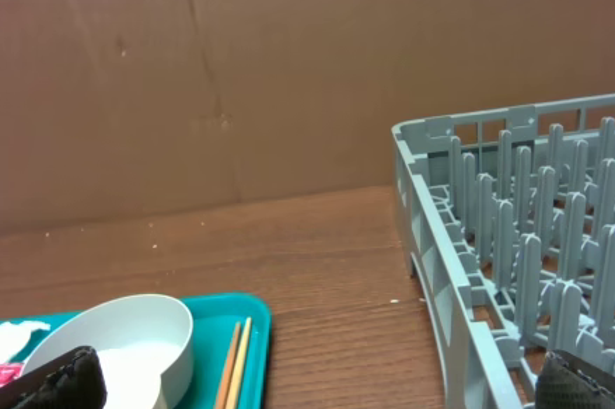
Tell me the sideways offset of the teal rectangular serving tray at (224, 308) relative to the end effector. In millimeters, please. Answer: left by 86
Robot self-check: advance 410 mm in gripper direction; still short of the teal rectangular serving tray at (224, 308)? Write 1 for yes and 0 for no. Answer: 0
